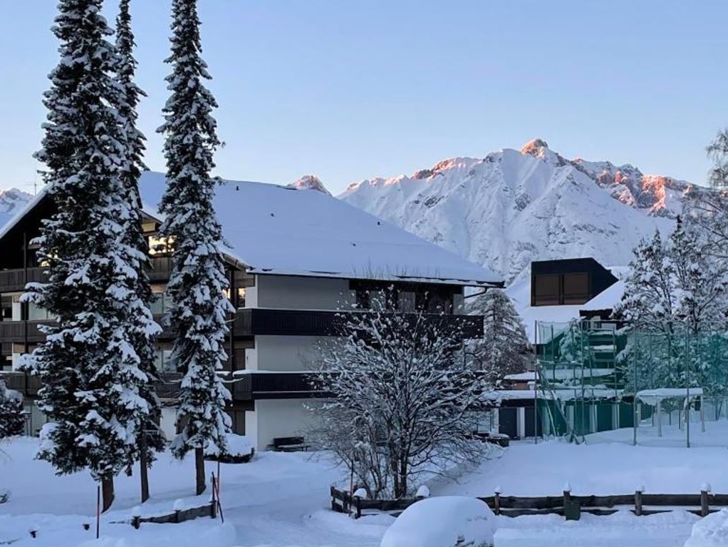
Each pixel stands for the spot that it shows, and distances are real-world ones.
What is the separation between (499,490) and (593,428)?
10.6 metres

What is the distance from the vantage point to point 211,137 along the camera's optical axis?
1474 inches

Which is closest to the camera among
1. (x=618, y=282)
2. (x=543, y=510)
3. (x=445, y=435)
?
(x=543, y=510)

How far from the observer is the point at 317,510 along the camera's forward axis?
3328 cm

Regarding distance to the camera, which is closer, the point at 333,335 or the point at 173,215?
the point at 173,215

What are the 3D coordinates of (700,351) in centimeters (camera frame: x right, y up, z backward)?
(1313, -304, -4201)

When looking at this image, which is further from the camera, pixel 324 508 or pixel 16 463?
pixel 16 463

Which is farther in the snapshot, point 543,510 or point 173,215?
point 173,215

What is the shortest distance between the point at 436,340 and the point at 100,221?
12085mm

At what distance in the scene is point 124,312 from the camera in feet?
112

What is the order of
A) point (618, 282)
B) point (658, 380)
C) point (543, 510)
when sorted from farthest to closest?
1. point (618, 282)
2. point (658, 380)
3. point (543, 510)

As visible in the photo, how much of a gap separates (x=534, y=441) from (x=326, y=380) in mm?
8152

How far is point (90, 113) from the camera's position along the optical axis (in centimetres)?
3490

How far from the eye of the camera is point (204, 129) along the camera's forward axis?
1473 inches

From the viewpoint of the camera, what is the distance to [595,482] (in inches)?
1329

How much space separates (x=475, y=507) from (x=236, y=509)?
14.3 metres

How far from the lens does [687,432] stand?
35.3 m

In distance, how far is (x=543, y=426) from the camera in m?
42.9

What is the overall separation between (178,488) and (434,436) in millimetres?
11021

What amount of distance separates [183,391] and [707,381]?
2006 centimetres

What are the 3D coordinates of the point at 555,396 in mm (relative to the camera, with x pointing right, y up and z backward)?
(7468, -4772, -41753)

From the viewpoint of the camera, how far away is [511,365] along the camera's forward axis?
251ft

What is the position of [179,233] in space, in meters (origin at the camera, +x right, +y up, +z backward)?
(-6.21, 1.32, -36.58)
